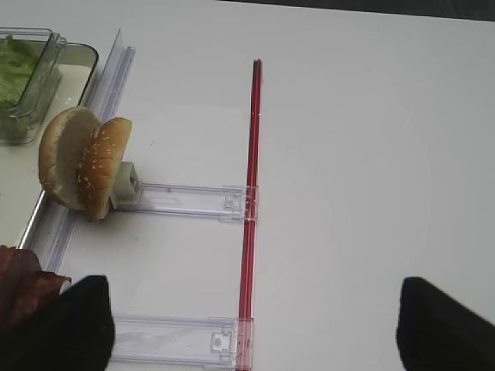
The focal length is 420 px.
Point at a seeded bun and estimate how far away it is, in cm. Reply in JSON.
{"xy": [103, 155], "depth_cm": 32.9}
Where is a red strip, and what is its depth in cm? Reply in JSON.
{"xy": [247, 281], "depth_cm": 36.3}
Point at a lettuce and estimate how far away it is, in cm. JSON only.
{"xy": [8, 66], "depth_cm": 45.7}
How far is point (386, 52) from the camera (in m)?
0.573
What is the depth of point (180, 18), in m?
0.589
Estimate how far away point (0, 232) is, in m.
0.375
